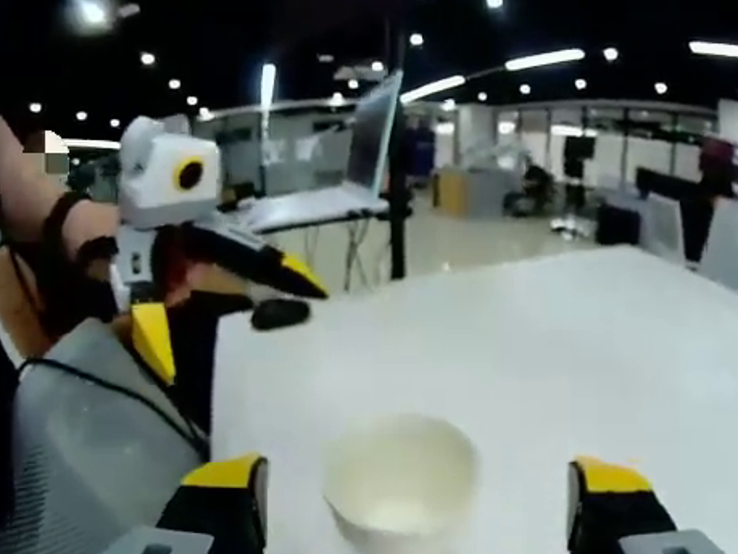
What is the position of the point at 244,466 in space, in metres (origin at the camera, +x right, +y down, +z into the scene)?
(-0.042, 0.058, 0.092)

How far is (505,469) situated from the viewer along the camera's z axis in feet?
0.782

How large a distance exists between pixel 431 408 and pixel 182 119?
7.471 m

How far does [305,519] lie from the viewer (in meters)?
0.210

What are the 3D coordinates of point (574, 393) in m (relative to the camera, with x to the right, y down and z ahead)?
(0.227, 0.127, 0.316)

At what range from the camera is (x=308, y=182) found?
6461 millimetres

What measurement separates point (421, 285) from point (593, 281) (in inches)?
15.19

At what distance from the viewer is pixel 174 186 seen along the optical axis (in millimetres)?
224

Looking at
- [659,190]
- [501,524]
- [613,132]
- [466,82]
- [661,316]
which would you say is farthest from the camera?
[466,82]

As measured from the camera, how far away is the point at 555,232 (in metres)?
4.588

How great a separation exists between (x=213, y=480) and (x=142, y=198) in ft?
0.689

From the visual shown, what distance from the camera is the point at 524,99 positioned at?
5.128 meters

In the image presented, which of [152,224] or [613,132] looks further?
[613,132]

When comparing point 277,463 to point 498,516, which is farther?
point 277,463

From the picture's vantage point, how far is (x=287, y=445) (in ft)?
0.942

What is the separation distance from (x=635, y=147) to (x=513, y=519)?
6.302m

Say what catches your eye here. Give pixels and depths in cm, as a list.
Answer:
- white round worktop (655,356): 35.2 cm

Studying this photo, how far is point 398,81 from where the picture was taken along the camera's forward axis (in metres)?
0.522
